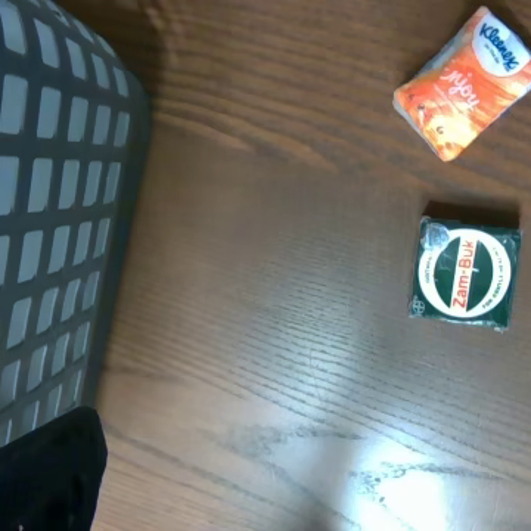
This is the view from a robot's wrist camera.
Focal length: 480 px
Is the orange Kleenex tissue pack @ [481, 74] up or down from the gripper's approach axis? To aim directly at the orange Kleenex tissue pack @ [481, 74], the end effector must shift, in its own frame, up.
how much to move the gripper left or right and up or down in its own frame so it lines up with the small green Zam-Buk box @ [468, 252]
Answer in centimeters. Aligning the claw with the small green Zam-Buk box @ [468, 252] in the gripper's frame takes 8.5cm right and 5.0cm down.
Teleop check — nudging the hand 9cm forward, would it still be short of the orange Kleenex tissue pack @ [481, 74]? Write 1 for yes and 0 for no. 1
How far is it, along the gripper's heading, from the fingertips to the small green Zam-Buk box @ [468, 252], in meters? Looks like 0.197m.
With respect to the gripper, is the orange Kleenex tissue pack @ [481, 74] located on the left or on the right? Hmm, right.
